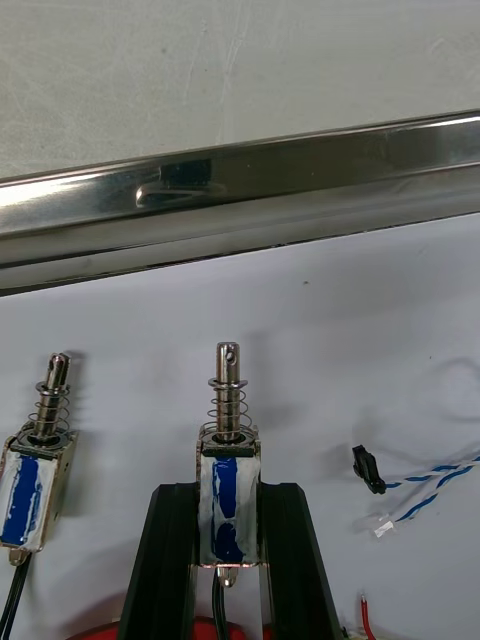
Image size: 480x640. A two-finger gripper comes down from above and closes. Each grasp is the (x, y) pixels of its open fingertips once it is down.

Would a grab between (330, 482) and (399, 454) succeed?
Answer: Yes

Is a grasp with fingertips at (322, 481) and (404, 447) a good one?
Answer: Yes

